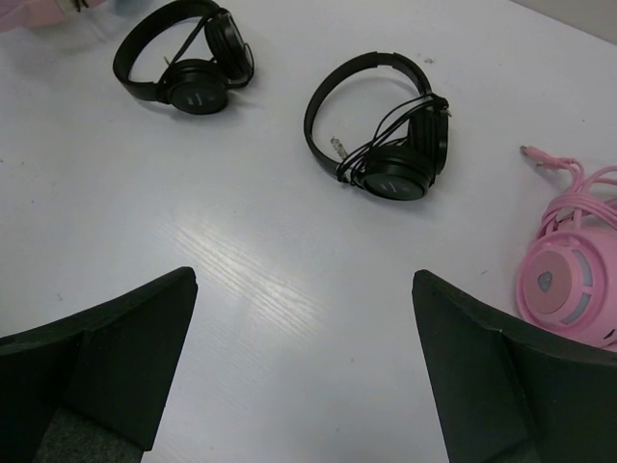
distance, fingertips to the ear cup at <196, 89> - 13.2 in
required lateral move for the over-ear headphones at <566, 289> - Right
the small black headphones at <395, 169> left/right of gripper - Right
